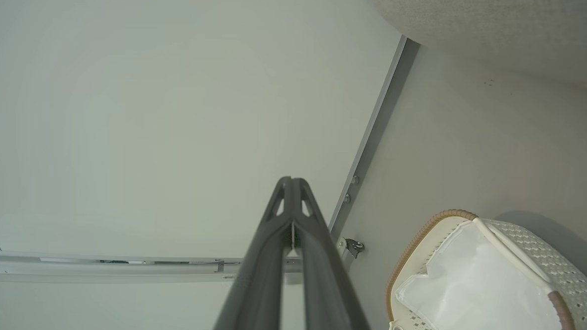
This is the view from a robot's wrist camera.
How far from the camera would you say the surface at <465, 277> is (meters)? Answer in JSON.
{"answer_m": 0.445}
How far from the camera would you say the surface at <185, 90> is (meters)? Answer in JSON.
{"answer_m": 0.623}
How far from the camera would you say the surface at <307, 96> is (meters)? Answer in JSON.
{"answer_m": 0.686}
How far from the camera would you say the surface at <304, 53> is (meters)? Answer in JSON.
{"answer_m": 0.629}
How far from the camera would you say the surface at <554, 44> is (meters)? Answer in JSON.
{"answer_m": 0.174}
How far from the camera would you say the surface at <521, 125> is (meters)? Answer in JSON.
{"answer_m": 0.430}
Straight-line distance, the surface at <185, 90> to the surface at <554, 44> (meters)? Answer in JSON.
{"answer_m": 0.659}
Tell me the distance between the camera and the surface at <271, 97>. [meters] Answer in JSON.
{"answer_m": 0.671}
